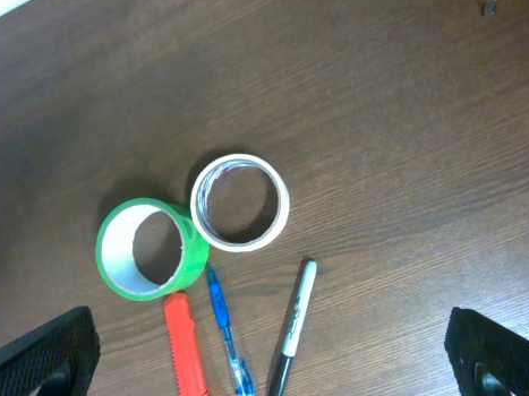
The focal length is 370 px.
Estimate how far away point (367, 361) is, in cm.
32.4
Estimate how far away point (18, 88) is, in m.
0.425
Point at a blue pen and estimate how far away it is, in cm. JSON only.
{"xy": [237, 363], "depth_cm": 33.9}
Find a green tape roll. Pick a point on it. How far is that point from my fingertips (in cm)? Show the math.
Where the fingertips would meet: at (274, 326), depth ≈ 9.5 cm
Green tape roll: at (124, 277), depth ≈ 33.8 cm
Forward = object depth - fingertip depth = 33.8 - 9.5 = 24.3 cm
Right of the fingertips ≈ -13.9 cm
Down from the fingertips ≈ 4.5 cm
Straight-line distance = √(forward² + right² + down²) = √(24.3² + (-13.9)² + 4.5²) = 28.4 cm
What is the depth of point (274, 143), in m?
0.364
